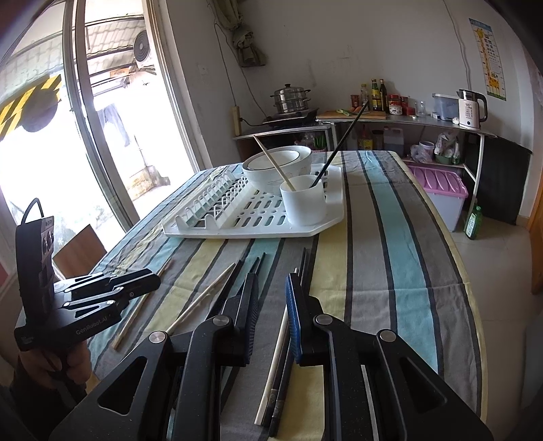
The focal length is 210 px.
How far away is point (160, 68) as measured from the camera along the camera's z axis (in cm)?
95.7

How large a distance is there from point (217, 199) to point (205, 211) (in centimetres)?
5.8

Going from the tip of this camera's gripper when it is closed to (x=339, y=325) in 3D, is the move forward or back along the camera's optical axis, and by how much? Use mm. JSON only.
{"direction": "back", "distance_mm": 58}

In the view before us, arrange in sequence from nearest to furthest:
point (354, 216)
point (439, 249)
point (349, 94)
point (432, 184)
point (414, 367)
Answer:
point (414, 367)
point (439, 249)
point (354, 216)
point (432, 184)
point (349, 94)

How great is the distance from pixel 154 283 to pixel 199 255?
151mm

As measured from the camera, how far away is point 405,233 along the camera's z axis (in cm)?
27.0

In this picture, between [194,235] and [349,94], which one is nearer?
[194,235]

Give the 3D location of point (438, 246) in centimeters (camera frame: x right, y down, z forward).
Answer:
(24.3, 2.7, 22.8)

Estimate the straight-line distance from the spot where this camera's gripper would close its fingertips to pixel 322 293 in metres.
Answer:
0.12

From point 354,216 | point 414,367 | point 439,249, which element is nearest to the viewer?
point 414,367

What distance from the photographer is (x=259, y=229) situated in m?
0.35

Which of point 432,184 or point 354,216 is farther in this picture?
point 432,184

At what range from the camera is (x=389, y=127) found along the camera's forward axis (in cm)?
120.2

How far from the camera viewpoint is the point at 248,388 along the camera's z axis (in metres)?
0.15

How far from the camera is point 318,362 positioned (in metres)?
0.06

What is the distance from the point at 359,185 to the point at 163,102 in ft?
4.74

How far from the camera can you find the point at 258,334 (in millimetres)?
205

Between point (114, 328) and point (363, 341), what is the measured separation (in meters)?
0.35

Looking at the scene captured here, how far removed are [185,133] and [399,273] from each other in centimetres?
142.2

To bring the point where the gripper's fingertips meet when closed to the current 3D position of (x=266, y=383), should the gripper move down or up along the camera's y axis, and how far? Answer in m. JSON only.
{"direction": "down", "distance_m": 0.110}

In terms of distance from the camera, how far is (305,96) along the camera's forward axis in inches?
49.90

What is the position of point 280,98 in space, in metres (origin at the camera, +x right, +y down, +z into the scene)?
(0.077, -0.914, 1.276)

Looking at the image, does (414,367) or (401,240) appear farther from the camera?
(401,240)

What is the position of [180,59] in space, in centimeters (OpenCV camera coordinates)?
(-57.6, -107.6, 91.9)

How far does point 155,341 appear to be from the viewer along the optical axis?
6.1 cm

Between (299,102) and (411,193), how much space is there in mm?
1229

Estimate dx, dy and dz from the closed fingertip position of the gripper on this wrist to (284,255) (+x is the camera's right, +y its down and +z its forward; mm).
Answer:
(20, 4, 170)
